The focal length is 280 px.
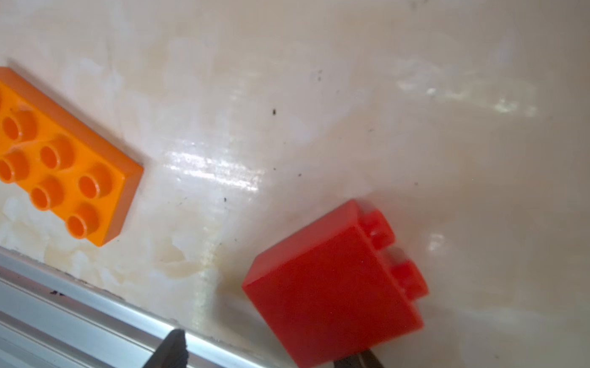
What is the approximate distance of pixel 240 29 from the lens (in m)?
0.077

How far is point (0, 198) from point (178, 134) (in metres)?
0.097

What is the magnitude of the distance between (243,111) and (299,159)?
0.070 feet

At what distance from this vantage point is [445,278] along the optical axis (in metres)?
0.089

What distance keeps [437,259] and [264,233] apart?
51mm

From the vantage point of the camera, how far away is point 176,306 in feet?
0.356

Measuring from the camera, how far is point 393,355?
0.098m

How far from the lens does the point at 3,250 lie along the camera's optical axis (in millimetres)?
118

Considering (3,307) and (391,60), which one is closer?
(391,60)

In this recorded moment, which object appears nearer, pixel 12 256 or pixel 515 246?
pixel 515 246

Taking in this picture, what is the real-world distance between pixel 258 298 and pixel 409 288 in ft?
0.134

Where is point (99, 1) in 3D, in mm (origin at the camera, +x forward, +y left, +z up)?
(80, 61, 53)

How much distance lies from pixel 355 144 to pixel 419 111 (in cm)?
1.7

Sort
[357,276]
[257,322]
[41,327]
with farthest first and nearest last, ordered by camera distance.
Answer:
1. [41,327]
2. [257,322]
3. [357,276]

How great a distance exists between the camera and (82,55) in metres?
0.086

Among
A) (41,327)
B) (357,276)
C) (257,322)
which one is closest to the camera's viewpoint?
(357,276)

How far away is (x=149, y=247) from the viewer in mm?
103

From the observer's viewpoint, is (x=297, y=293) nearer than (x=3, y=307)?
Yes

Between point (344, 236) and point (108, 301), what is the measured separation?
0.110 m

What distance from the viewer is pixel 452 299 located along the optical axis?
3.56 inches

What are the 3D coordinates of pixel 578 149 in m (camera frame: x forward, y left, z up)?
(0.076, -0.065, 0.007)

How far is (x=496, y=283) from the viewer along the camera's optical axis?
87 mm

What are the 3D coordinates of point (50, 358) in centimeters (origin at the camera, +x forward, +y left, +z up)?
(13.3, 12.9, -8.6)
